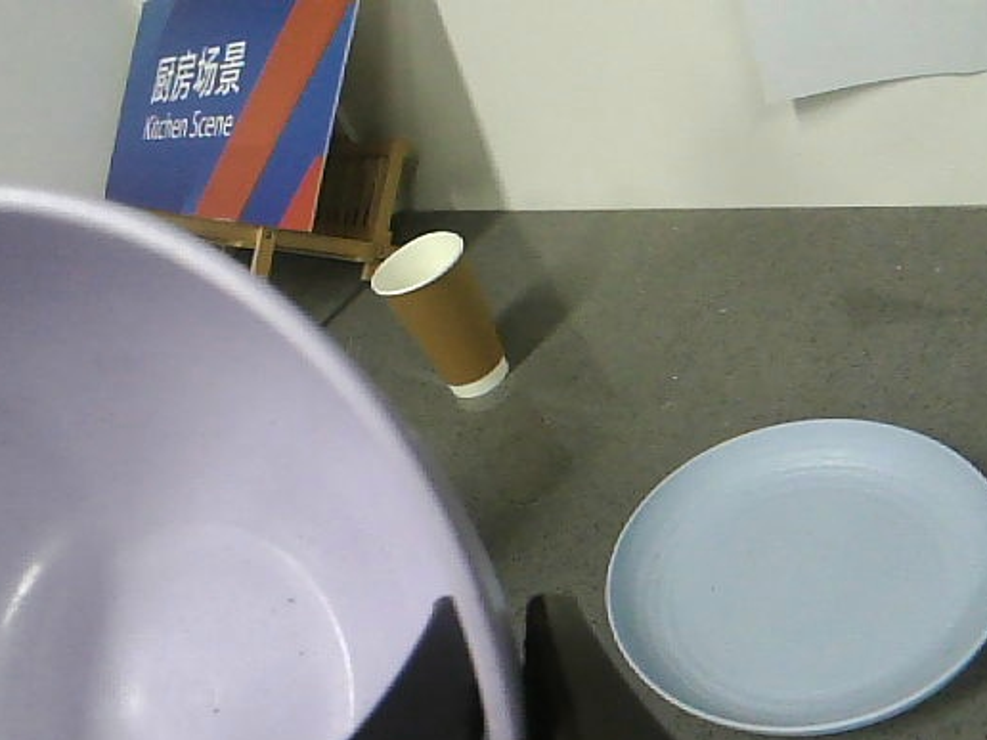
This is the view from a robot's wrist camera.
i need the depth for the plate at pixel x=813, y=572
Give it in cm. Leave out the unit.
55.3
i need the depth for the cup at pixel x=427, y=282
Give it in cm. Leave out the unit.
77.1
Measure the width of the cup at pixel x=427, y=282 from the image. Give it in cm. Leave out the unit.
7.0
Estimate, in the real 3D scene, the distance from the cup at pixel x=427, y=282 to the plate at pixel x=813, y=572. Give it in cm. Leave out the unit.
39.0
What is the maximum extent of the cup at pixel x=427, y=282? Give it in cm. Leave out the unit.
14.6
